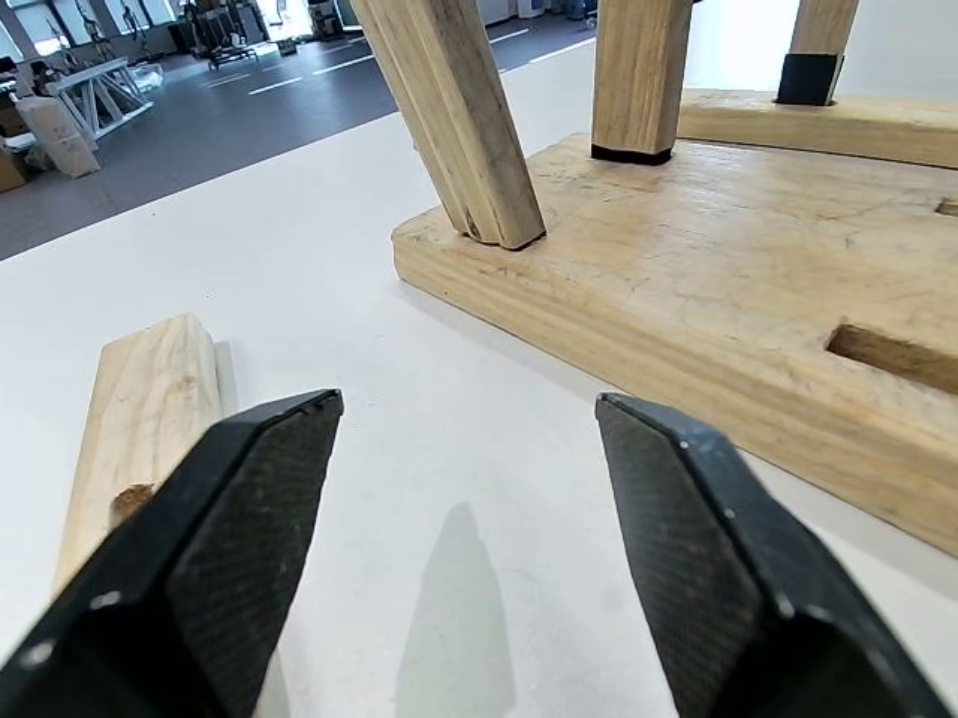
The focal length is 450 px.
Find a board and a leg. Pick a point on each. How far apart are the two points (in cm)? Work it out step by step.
Board: pixel (767, 292), depth ≈ 13.3 cm
Leg: pixel (644, 33), depth ≈ 19.1 cm
Difference in the image plane ≈ 12.1 cm
Depth difference = 19.1 - 13.3 = 5.8 cm
Distance = √(difference in the image plane² + depth difference²) = √(12.1² + 5.8²) = 13.4 cm
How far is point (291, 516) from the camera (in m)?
0.076
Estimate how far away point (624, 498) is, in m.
0.087
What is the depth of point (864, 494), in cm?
10.5
